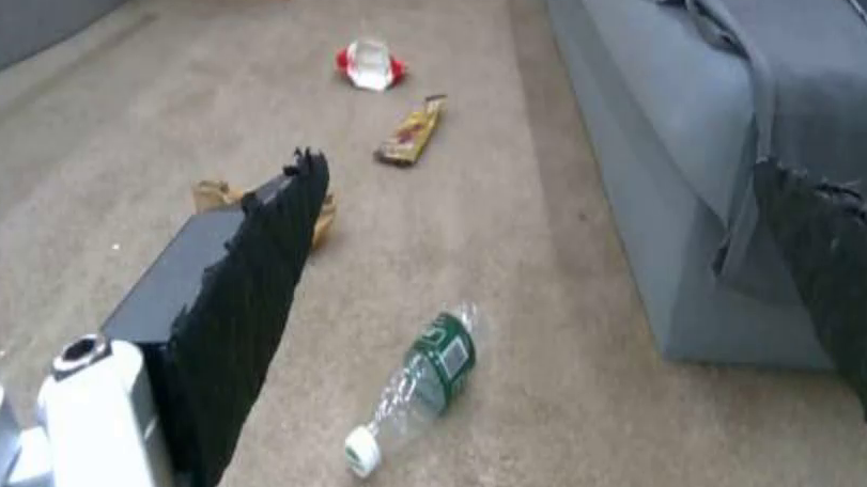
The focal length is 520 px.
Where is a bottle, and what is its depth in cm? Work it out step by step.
Position in the image: (419, 386)
Opposite edges: (392, 377), (442, 413)
Size in pixels = √((442 - 392)² + (413 - 377)²) = 62 px
Real size ≈ 6.3 cm
Distance = focal length · real size / size in pixels = 520 · 6.3 / 62 = 52.8 cm
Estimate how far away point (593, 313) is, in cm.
70.1
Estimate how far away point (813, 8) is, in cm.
61.9
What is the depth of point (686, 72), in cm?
54.3
